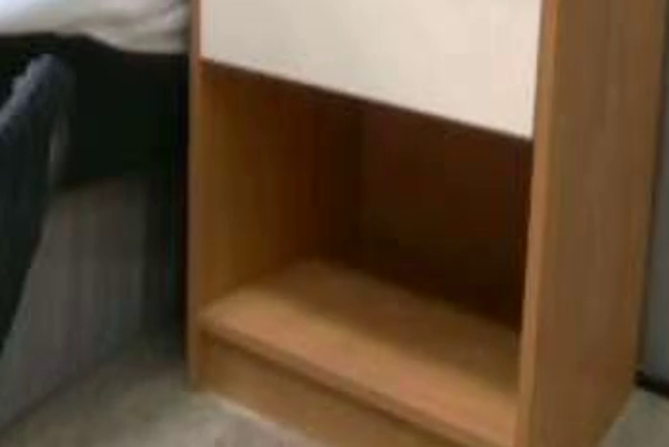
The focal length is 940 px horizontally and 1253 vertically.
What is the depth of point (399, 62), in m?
0.779
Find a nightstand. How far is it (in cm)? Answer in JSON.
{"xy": [434, 31], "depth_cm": 75.7}
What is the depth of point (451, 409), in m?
0.845
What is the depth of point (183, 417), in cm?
94.4
